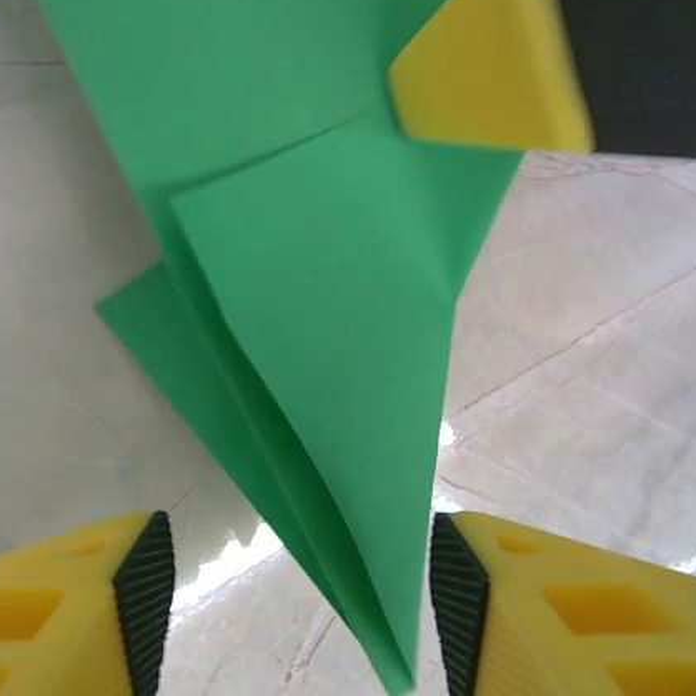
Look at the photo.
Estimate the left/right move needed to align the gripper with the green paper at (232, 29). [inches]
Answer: Left 0.5 inches
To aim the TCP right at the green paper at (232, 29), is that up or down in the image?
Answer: Up
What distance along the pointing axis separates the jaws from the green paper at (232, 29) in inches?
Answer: Approx. 2.6 inches
